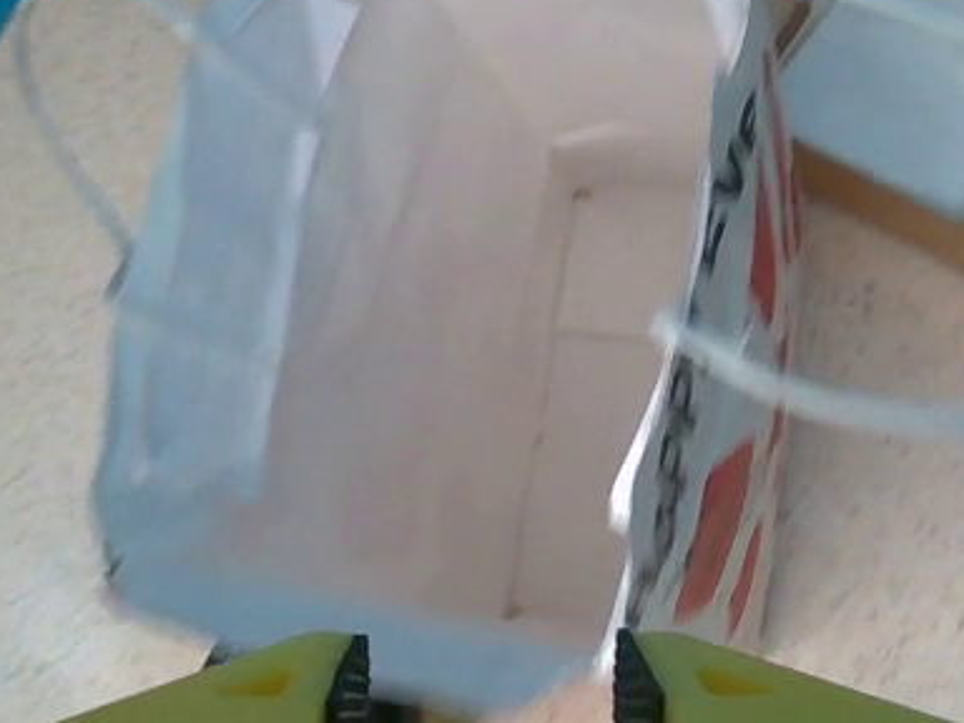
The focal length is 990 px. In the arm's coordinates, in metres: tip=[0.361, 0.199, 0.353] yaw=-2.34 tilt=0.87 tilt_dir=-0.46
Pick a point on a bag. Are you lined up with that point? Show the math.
Bag: at (453, 139)
Where the gripper would land if it went straight down: (775, 679)
Error right in the picture ≈ -0.084 m
Error up in the picture ≈ 0.186 m
Picture right, in the arm's axes = (cos(yaw), sin(yaw)) = (cos(-2.34), sin(-2.34)) = (-0.696, -0.718)
Picture up, in the arm's axes = (-sin(yaw), cos(yaw)) = (0.718, -0.696)
Move = error right · picture right + error up · picture up = -0.084 · (-0.696, -0.718) + 0.186 · (0.718, -0.696) = (0.192, -0.069) m
Target = tip + move = (0.361, 0.199) + (0.192, -0.069) = (0.553, 0.130) m
Distance to move = √(0.192² + (-0.069)²) = 0.204 m
Lined up (within 0.02 m)? 0.204 ≥ 0.02, so no
